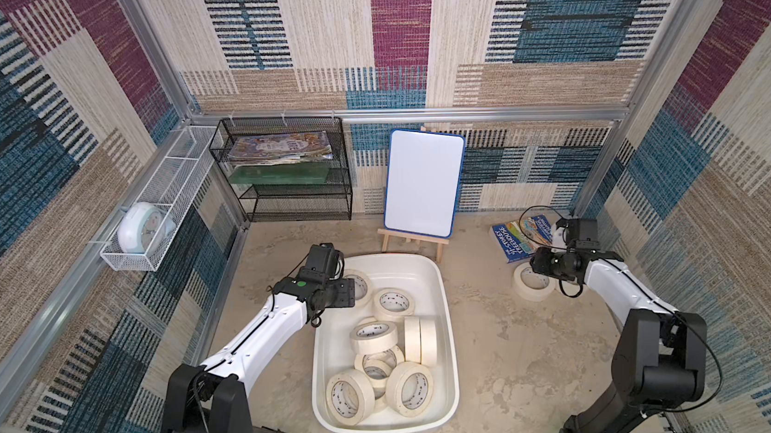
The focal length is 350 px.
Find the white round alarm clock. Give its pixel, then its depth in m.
(142, 228), 0.634 m
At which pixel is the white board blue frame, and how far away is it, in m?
(423, 176), 1.013 m
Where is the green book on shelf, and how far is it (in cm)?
(253, 172), 101.2 cm
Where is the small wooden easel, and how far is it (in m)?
(440, 241), 1.054 m
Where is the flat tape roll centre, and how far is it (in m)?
(374, 336), 0.815 m
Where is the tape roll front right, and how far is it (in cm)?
(409, 387), 84.8 cm
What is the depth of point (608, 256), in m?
0.673
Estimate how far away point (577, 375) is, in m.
0.880
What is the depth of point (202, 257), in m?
1.030
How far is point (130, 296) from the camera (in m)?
0.748
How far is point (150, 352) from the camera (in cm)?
80.5
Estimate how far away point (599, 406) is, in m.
0.609
